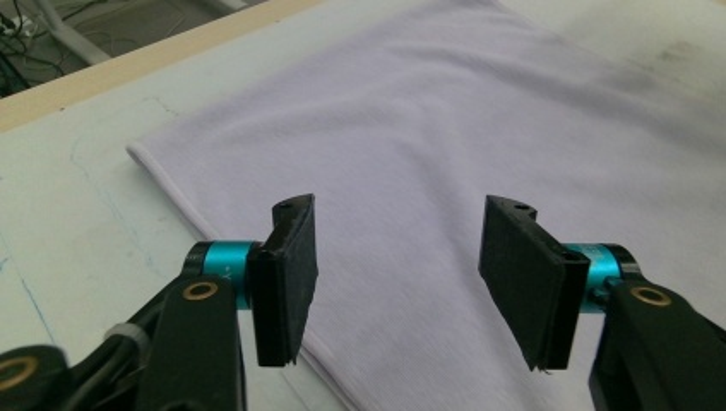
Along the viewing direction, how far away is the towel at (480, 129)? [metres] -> 0.280 m
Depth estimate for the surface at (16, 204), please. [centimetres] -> 22.7 cm
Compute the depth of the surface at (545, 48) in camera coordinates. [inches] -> 13.9 in
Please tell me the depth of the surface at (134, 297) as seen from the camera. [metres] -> 0.193 m
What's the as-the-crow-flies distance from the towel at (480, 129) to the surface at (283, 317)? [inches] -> 9.6 in
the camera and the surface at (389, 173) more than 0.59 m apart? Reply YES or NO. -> NO
